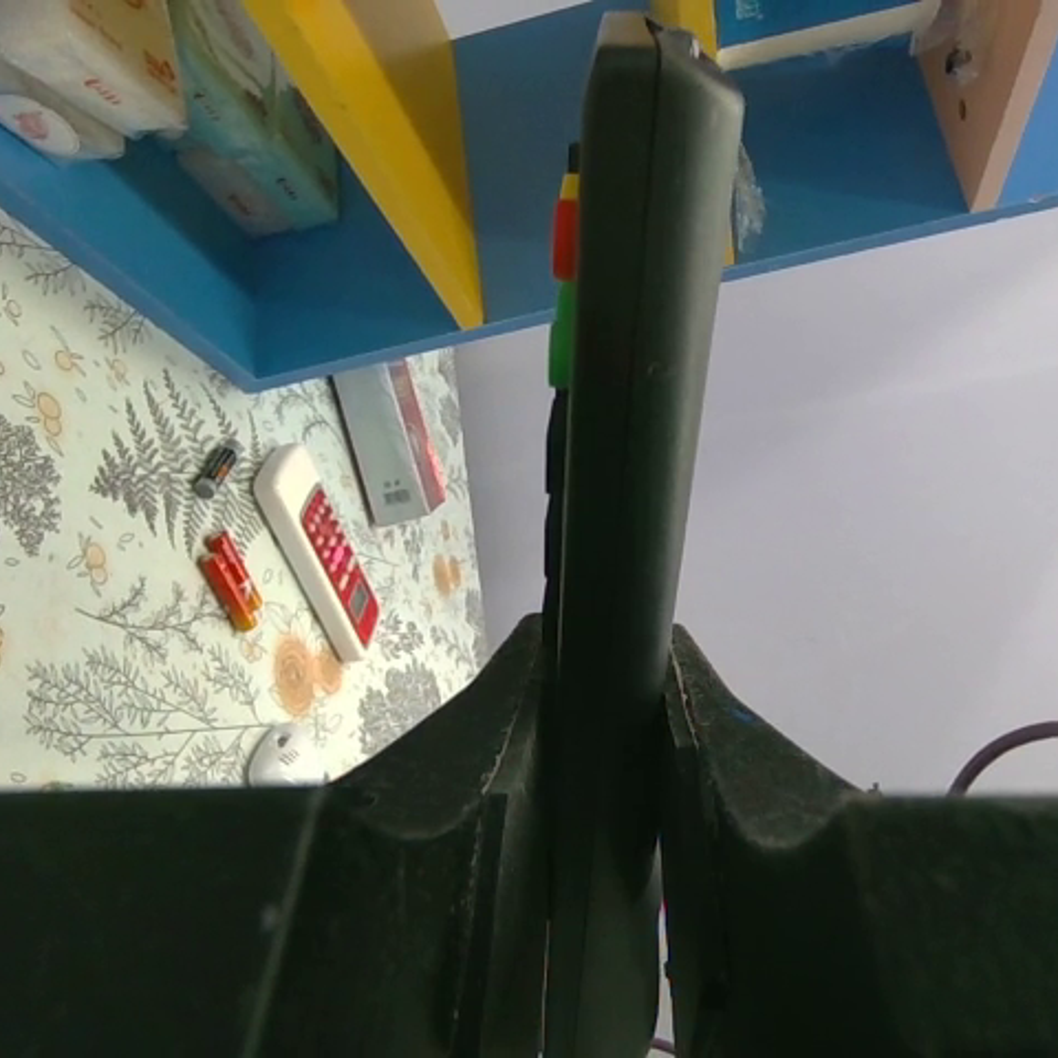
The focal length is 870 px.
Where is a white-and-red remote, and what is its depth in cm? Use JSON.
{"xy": [292, 497], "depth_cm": 47.5}
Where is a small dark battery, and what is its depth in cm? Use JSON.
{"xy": [219, 463], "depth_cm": 42.9}
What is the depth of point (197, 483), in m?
0.411
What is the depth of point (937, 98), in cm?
43.3
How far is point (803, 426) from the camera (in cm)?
88.7
